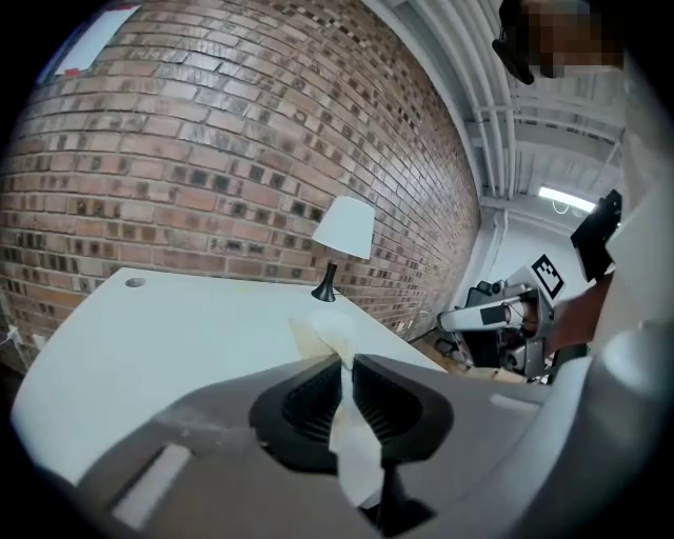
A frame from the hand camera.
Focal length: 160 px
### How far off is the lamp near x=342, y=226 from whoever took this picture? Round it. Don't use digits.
Nineteen inches

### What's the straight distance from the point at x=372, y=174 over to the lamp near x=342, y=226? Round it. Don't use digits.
Fifteen inches

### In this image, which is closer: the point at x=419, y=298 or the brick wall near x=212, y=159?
The brick wall near x=212, y=159

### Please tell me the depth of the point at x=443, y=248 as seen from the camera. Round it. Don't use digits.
Fifty-nine inches

